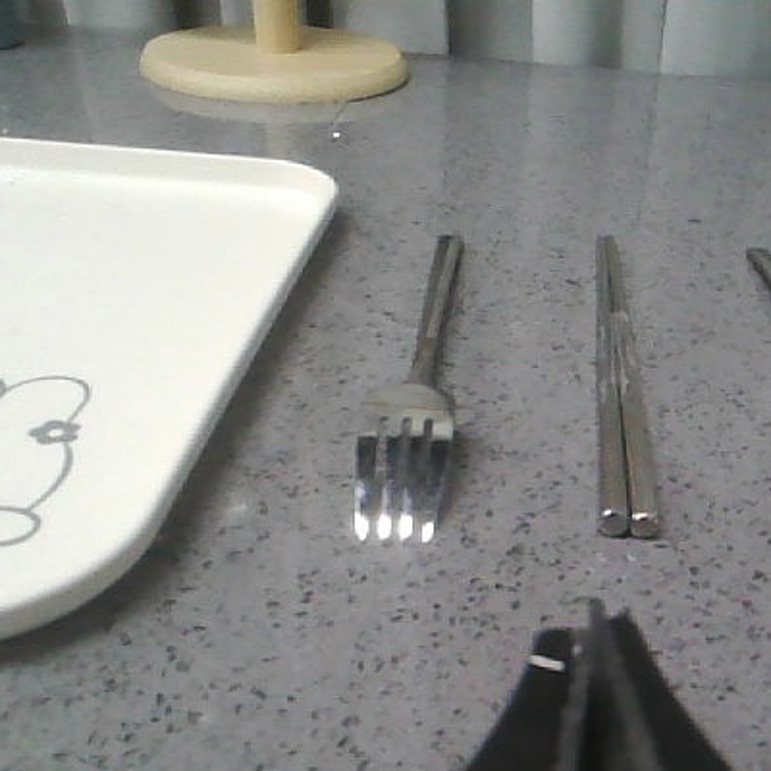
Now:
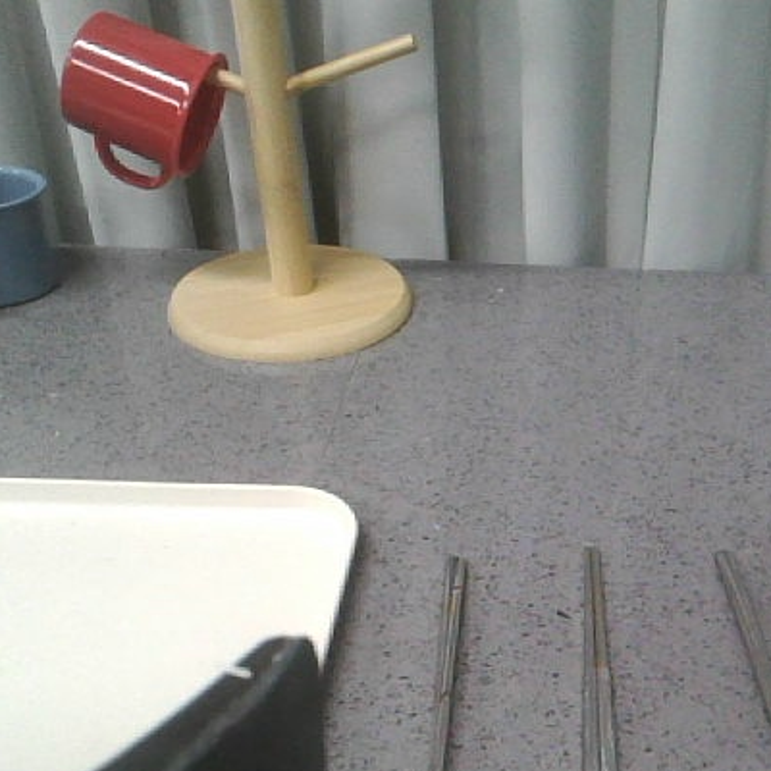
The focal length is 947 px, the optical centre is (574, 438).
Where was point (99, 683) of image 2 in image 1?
[24, 292]
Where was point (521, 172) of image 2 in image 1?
out of view
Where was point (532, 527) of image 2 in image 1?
[539, 223]
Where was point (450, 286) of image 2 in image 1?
[449, 69]
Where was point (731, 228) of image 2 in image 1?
[756, 28]
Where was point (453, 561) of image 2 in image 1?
[447, 238]
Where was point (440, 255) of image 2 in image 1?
[440, 50]
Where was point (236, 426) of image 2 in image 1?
[206, 139]
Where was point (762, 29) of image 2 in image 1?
out of view
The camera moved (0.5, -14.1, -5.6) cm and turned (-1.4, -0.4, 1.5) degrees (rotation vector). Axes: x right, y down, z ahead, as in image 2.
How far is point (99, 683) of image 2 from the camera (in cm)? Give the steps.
Match in image 1: (24, 292)
Lens distortion: small
Without the rotation = (24, 292) rotated by (1.4, 0.4, -1.5) degrees = (27, 283)
Parallax in y = 283 - 683 = -400 px
Pixels from centre = 283 - 438 = -155 px
Depth = (focal length * move down - pixels from centre * move ahead) / parallax = (947 * (-14.1) - (-155) * (-5.6)) / (-400) = (-13352.7 - 868) / (-400) = -14220.7 / (-400) = 35.6 cm
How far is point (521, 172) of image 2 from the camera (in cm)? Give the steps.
Match in image 1: out of view, so can't triangulate
Estimated depth ~ 67.6 cm
